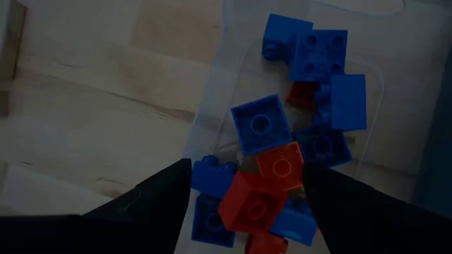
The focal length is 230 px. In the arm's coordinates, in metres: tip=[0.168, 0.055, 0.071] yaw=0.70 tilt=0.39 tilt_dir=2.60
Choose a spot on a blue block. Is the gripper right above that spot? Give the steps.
Blue block: pixel (259, 116)
Where the gripper would land: (251, 158)
Gap right in the picture ≈ 0.006 m
Gap up in the picture ≈ 0.027 m
Picture right, in the arm's axes = (cos(yaw), sin(yaw)) = (cos(0.70), sin(0.70)) = (0.765, 0.644)
Picture up, in the arm's axes = (-sin(yaw), cos(yaw)) = (-0.644, 0.765)
Move = gap right × picture right + gap up × picture up = 0.006 × (0.765, 0.644) + 0.027 × (-0.644, 0.765) = (-0.013, 0.025) m
New position = tip + move = (0.168, 0.055) + (-0.013, 0.025) = (0.155, 0.080) m
Distance to move = √((-0.013)² + 0.025²) = 0.028 m
Lined up (within 0.02 m)? 0.028 ≥ 0.02, so no
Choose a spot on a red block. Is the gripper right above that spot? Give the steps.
Red block: pixel (251, 204)
Where the gripper would land: (251, 158)
Gap right in the picture ≈ 0.001 m
Gap up in the picture ≈ -0.027 m
Picture right, in the arm's axes = (cos(yaw), sin(yaw)) = (cos(0.70), sin(0.70)) = (0.765, 0.644)
Picture up, in the arm's axes = (-sin(yaw), cos(yaw)) = (-0.644, 0.765)
Move = gap right × picture right + gap up × picture up = 0.001 × (0.765, 0.644) + (-0.027) × (-0.644, 0.765) = (0.018, -0.020) m
New position = tip + move = (0.168, 0.055) + (0.018, -0.020) = (0.186, 0.035) m
Distance to move = √(0.018² + (-0.020)²) = 0.027 m
Lined up (within 0.02 m)? 0.027 ≥ 0.02, so no
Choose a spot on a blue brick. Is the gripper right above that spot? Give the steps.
Blue brick: pixel (212, 176)
Where the gripper would land: (251, 158)
Gap right in the picture ≈ -0.027 m
Gap up in the picture ≈ -0.015 m
Picture right, in the arm's axes = (cos(yaw), sin(yaw)) = (cos(0.70), sin(0.70)) = (0.765, 0.644)
Picture up, in the arm's axes = (-sin(yaw), cos(yaw)) = (-0.644, 0.765)
Move = gap right × picture right + gap up × picture up = -0.027 × (0.765, 0.644) + (-0.015) × (-0.644, 0.765) = (-0.011, -0.029) m
New position = tip + move = (0.168, 0.055) + (-0.011, -0.029) = (0.157, 0.026) m
Distance to move = √((-0.011)² + (-0.029)²) = 0.031 m
Lined up (within 0.02 m)? 0.031 ≥ 0.02, so no
